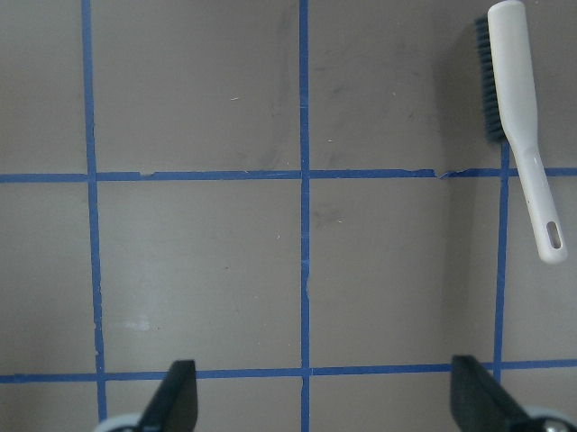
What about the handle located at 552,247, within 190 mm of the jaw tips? No.
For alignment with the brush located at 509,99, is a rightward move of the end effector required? Yes.
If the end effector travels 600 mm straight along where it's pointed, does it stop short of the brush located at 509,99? No.
